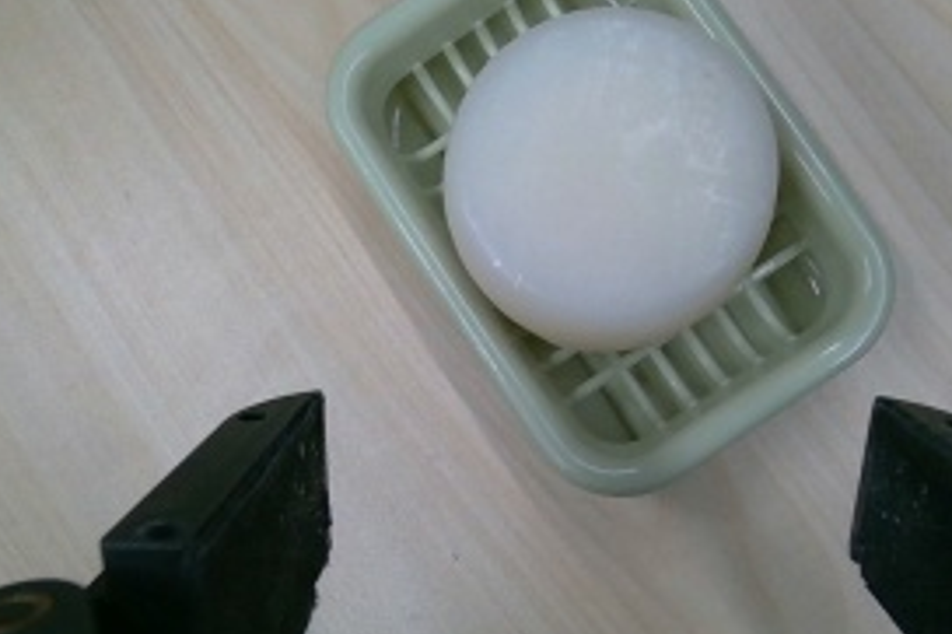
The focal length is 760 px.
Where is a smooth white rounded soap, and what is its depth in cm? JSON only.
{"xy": [614, 166], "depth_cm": 14.2}
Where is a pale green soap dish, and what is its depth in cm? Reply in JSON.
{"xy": [628, 415], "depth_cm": 17.8}
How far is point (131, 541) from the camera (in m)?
0.064
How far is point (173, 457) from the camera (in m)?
0.205
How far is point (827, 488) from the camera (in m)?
0.190
